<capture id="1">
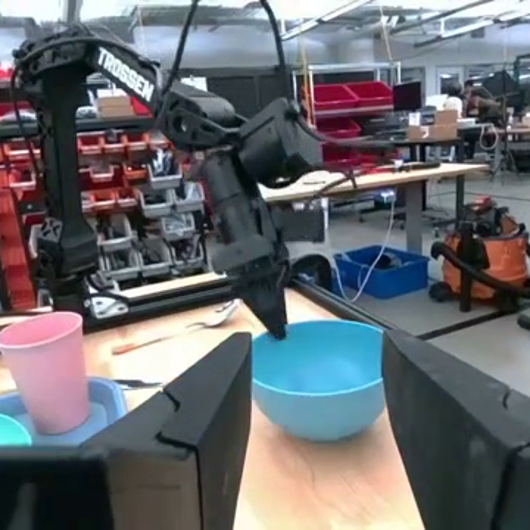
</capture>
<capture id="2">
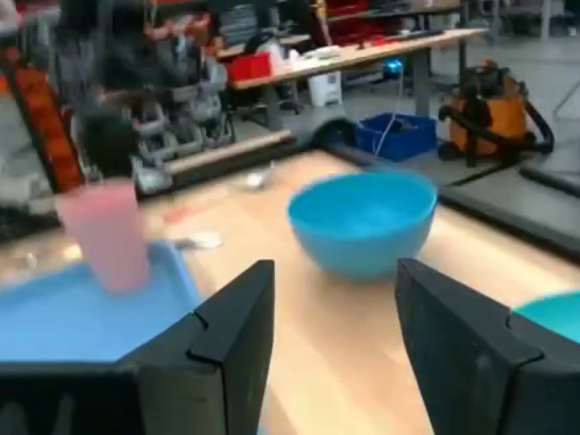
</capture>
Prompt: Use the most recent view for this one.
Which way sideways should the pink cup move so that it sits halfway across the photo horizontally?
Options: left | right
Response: right

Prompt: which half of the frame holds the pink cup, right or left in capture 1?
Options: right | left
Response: left

